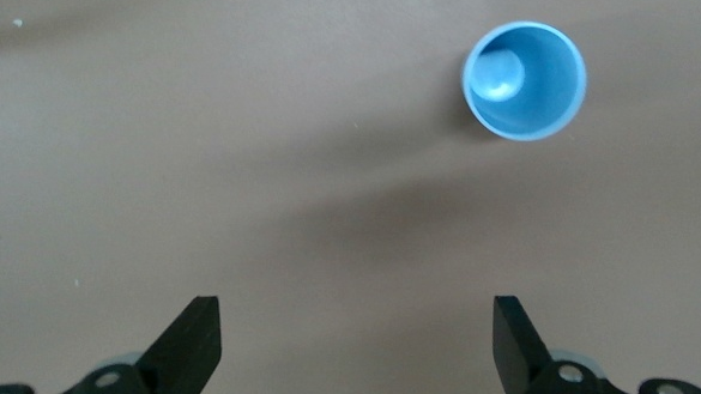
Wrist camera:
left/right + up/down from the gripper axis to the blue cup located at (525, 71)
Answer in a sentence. To center the blue cup located at (525, 71) on the tool axis, the gripper moves 12.9 centimetres to the right and 9.3 centimetres up.
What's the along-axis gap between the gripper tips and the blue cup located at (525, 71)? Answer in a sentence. The fingertips would draw even with the blue cup located at (525, 71) after a forward move of 24.4 centimetres.
